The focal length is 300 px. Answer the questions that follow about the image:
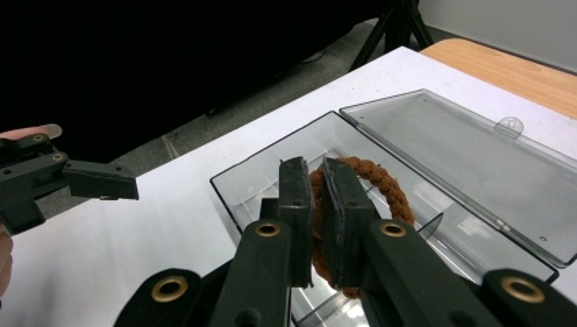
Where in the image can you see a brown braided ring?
[380, 195]

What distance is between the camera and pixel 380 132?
23.9cm

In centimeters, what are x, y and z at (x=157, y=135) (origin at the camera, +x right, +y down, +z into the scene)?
(-59.0, -12.4, 133.2)

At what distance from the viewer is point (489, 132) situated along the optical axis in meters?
0.264

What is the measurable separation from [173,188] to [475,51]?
16.40 inches

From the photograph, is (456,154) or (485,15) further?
(485,15)

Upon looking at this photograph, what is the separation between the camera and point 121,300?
22.7 centimetres

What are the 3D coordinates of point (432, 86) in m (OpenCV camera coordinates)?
(0.161, -0.085, 0.328)

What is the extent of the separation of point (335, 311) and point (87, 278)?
205 millimetres

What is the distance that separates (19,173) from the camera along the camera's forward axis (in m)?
0.164

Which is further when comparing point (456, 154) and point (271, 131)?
point (271, 131)

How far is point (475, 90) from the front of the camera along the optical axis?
0.309 m

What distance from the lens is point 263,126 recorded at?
1.113 feet

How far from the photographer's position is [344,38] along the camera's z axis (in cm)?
175.0

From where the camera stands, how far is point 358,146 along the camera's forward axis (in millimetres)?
254

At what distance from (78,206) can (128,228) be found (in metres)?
0.078

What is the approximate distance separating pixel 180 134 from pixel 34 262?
1183 millimetres

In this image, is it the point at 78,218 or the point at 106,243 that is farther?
the point at 78,218
